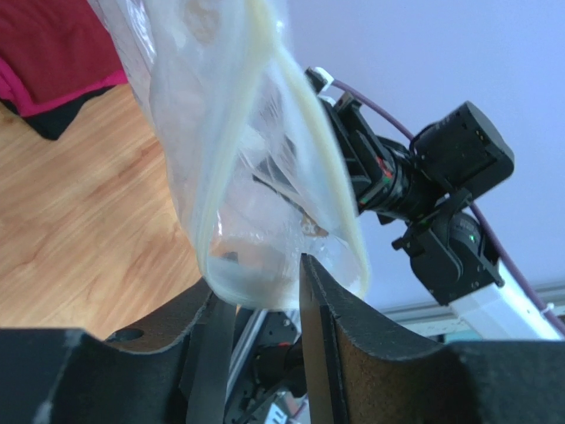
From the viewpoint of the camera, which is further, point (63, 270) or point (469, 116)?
point (63, 270)

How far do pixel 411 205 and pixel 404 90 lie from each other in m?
0.330

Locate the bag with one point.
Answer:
(241, 133)

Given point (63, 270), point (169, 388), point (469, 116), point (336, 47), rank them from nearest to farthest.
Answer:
1. point (169, 388)
2. point (469, 116)
3. point (63, 270)
4. point (336, 47)

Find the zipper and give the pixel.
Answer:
[322,150]

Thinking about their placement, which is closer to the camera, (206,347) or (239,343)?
(206,347)

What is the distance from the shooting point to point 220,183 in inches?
5.00

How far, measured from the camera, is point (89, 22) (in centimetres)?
45.0

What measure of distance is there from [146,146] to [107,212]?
12.0cm

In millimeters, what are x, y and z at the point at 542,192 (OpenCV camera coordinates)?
(416, -31, 622)

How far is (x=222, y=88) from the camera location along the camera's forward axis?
4.78 inches

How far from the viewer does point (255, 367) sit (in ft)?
1.781

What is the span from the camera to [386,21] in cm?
55.5

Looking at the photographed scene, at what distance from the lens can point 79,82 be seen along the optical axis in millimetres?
424

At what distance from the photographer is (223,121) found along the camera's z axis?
123mm

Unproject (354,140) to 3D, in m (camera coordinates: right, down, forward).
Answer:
(0.054, -0.054, 0.291)

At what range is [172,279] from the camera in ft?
1.611

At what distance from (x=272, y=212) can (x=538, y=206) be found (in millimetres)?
642

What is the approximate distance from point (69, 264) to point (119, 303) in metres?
0.070
